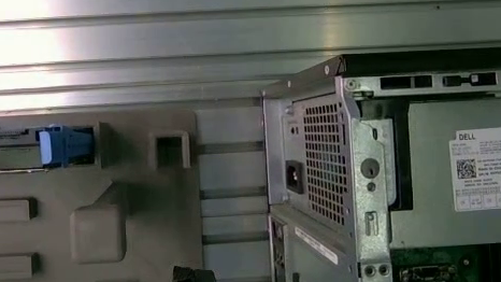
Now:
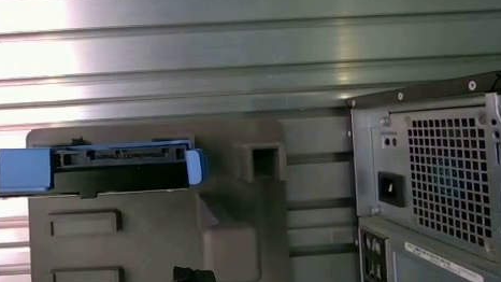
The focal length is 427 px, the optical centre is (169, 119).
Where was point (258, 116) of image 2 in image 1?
[174, 106]
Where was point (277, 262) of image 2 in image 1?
[191, 249]
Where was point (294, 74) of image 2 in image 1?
[209, 65]
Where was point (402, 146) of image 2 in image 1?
[301, 134]
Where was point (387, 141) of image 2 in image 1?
[292, 130]
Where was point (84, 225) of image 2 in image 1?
out of view
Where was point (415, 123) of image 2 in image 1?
[307, 110]
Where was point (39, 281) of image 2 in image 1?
out of view
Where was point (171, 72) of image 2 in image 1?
[88, 63]
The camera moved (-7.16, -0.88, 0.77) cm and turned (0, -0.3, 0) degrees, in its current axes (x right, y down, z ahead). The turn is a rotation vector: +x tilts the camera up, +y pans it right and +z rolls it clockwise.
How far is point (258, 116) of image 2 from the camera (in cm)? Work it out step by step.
In image 1: (174, 106)
Lens distortion: small
Corrected for the turn = (174, 106) rotated by (0, 0.3, 0) degrees = (176, 106)
Disparity in x = 176 - 258 = -82 px
Pixels from centre = 176 - 169 = 7 px
Depth = (focal length * move right - pixels from centre * move ahead) / disparity = (427 * (-7.16) - 7 * 0.77) / (-82) = (-3057.32 - 5.39) / (-82) = -3062.71 / (-82) = 37.4 cm
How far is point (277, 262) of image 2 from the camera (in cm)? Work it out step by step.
In image 1: (191, 249)
Lens distortion: small
Corrected for the turn = (191, 249) rotated by (0, 0.3, 0) degrees = (193, 249)
Disparity in x = 193 - 277 = -84 px
Pixels from centre = 193 - 169 = 24 px
Depth = (focal length * move right - pixels from centre * move ahead) / disparity = (427 * (-7.16) - 24 * 0.77) / (-84) = (-3057.32 - 18.48) / (-84) = -3075.8 / (-84) = 36.6 cm
